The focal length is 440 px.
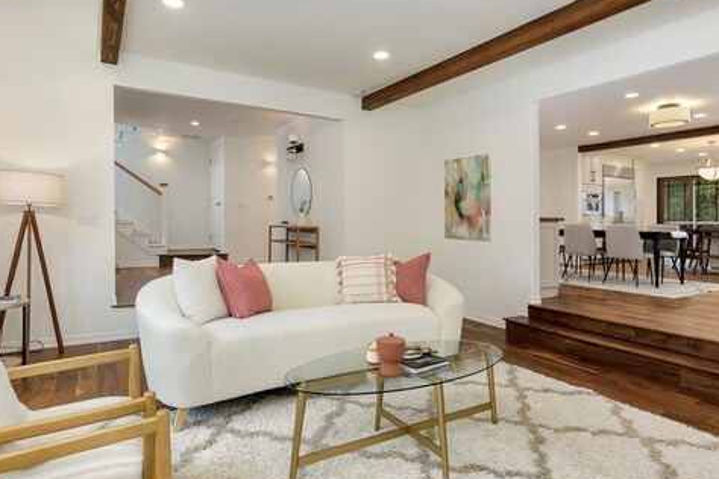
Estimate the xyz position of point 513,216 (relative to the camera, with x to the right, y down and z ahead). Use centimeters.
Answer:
(163, -26, 469)

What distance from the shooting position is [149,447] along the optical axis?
4.76 ft

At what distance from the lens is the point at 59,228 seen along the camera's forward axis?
13.2ft

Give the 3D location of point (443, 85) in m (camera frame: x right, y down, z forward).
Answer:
(0.95, -1.75, 4.96)

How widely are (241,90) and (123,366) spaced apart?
2971 mm

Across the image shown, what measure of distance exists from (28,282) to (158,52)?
7.66 feet

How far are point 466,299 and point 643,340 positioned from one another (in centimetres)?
206

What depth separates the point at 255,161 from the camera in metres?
9.06

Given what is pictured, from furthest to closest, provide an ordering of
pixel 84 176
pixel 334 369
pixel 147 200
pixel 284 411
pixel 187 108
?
1. pixel 147 200
2. pixel 187 108
3. pixel 84 176
4. pixel 284 411
5. pixel 334 369

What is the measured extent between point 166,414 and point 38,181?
2989mm

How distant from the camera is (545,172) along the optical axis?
29.7 ft

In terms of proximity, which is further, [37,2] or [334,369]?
[37,2]

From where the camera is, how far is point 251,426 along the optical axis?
8.32ft

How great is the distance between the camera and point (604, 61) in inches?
149

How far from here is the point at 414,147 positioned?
236 inches

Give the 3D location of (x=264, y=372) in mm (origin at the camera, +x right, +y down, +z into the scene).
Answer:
(-576, 799, 2747)

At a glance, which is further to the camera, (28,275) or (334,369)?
(28,275)

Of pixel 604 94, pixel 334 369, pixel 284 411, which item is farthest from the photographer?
pixel 604 94

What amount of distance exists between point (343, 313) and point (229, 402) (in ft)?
3.04

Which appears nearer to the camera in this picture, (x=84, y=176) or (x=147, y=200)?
(x=84, y=176)

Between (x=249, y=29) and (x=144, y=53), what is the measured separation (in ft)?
4.15

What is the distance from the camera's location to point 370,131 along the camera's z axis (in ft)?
18.6

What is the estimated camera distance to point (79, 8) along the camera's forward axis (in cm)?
394
